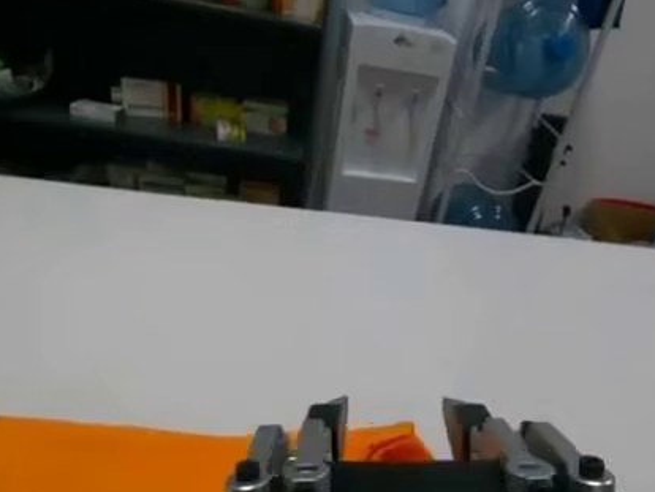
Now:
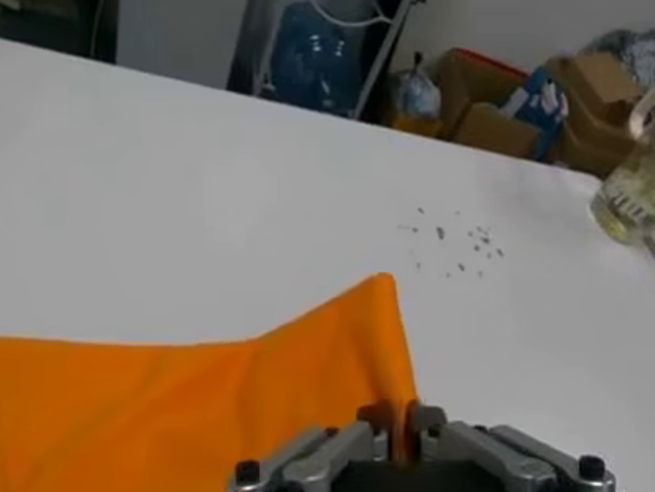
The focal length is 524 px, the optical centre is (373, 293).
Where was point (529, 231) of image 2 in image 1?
out of view
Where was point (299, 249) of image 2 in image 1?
[599, 330]
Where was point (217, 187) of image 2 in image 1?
[522, 292]
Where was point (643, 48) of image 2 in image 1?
out of view
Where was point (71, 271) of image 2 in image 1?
[459, 347]
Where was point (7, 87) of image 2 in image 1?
[372, 242]
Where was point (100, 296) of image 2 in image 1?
[483, 363]
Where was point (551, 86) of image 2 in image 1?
out of view
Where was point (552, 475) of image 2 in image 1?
on the gripper
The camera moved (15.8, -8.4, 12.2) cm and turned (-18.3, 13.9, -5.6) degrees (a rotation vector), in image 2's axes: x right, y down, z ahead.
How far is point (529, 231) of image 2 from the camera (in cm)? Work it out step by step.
In image 1: out of view, so can't triangulate
Estimated depth ≈ 58.4 cm
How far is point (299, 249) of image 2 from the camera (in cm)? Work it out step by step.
In image 1: (599, 330)
Lens distortion: small
With the camera's turn undone = (599, 330) rotated by (18.3, -13.9, 5.6) degrees = (466, 178)
Shift in x = 466 - 299 = 167 px
Pixels from centre = 466 - 373 = 93 px
Depth = (focal length * move right - pixels from centre * move ahead) / shift = (524 * 15.8 - 93 * 12.2) / 167 = (8279.2 - 1134.6) / 167 = 7144.6 / 167 = 42.8 cm
